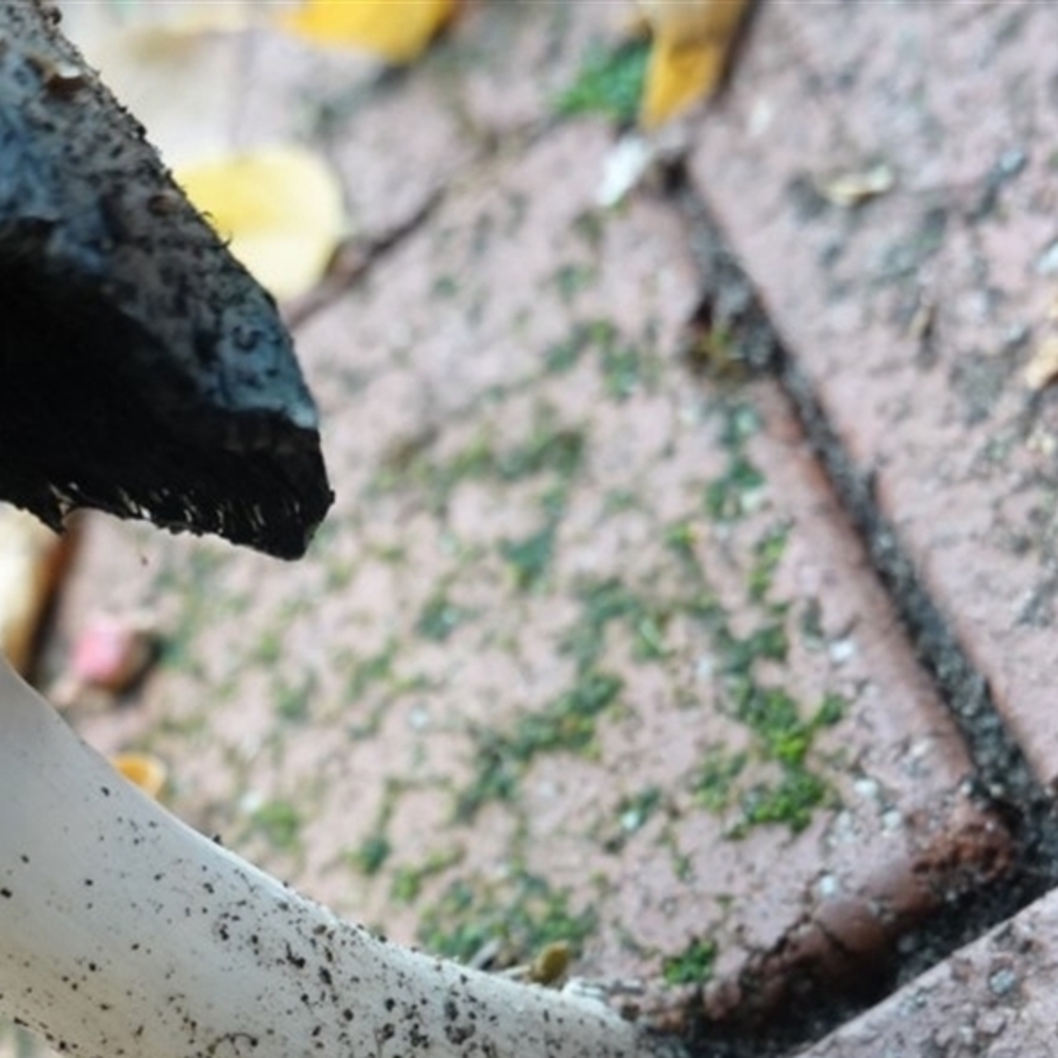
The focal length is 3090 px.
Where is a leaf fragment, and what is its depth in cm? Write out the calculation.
Location: (273, 212)
Edge pixels: (201, 160), (330, 260)
Size in pixels = √((330 - 201)² + (260 - 160)²) = 163 px
Actual size ≈ 2.3 cm
Distance = focal length × actual size / size in pixels = 3090 × 2.3 / 163 = 43.6 cm
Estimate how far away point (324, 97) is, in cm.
45.7
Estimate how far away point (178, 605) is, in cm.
41.0
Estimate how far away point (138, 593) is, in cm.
41.6
